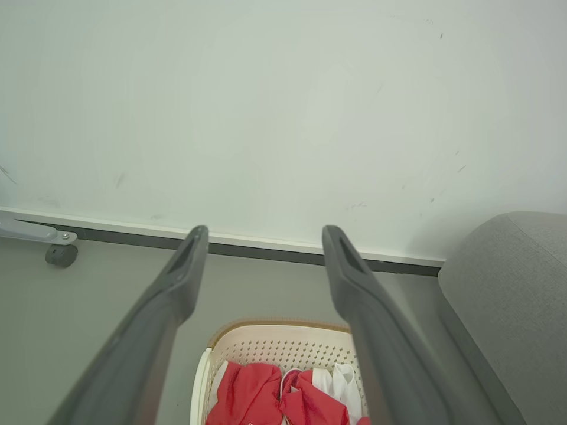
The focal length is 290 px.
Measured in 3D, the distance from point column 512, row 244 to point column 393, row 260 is 30 centimeters.
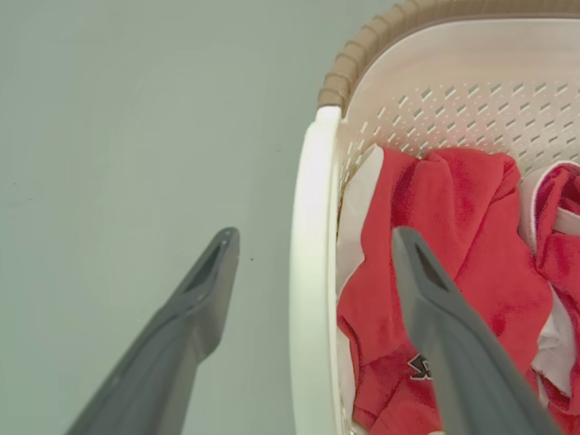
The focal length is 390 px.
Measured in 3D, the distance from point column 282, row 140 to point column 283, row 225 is 7 centimeters.
